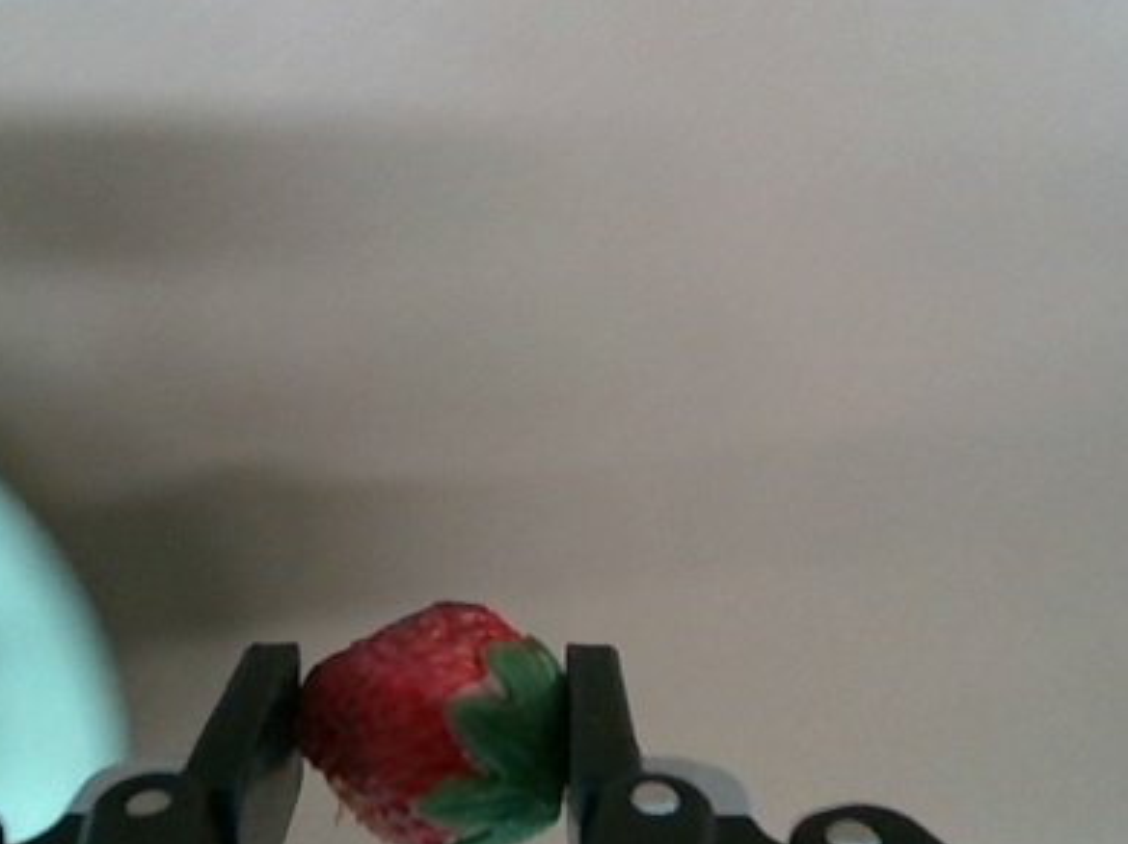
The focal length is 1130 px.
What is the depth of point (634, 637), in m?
0.28
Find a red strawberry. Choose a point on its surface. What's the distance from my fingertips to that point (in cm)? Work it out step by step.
Where the fingertips would meet: at (427, 707), depth ≈ 16.4 cm
Red strawberry: at (426, 721), depth ≈ 13.9 cm
Forward = object depth - fingertip depth = 13.9 - 16.4 = -2.5 cm
Right of the fingertips ≈ 0.1 cm
Down from the fingertips ≈ -0.8 cm
Total distance = √(forward² + right² + down²) = √((-2.5)² + 0.1² + (-0.8)²) = 2.6 cm
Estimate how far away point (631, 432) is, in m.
0.27
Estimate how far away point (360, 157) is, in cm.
23.7
